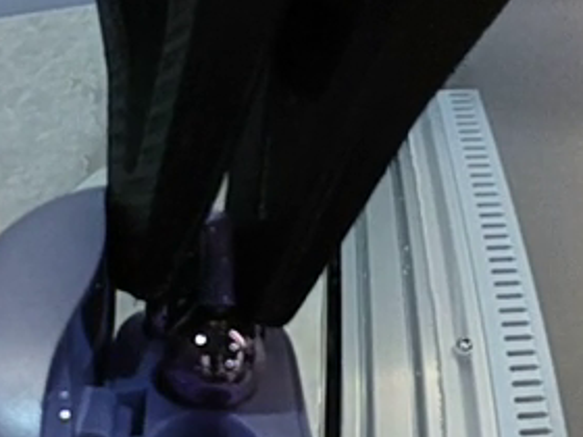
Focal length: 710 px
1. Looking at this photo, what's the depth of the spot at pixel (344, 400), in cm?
40.5 centimeters
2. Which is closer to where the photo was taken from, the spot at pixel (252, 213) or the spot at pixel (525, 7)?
the spot at pixel (252, 213)
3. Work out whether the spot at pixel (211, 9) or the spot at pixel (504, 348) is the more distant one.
the spot at pixel (504, 348)
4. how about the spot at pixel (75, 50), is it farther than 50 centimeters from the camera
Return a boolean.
true
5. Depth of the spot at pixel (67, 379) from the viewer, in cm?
7.2 centimeters
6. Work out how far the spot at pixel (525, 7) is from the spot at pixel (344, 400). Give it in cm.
51.4 centimeters
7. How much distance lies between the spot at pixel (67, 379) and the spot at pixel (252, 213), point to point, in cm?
3.2 centimeters
